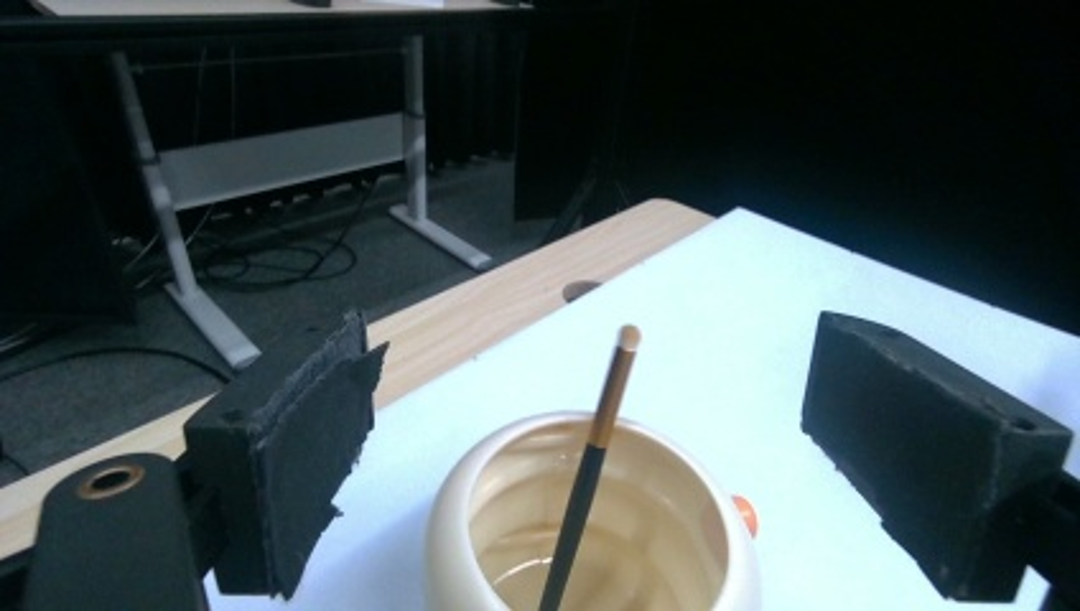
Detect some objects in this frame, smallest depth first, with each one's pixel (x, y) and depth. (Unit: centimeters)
cream ceramic cup: [658, 533]; 20.8 cm
white metal frame desk: [182, 179]; 141.5 cm
black cable: [225, 253]; 171.7 cm

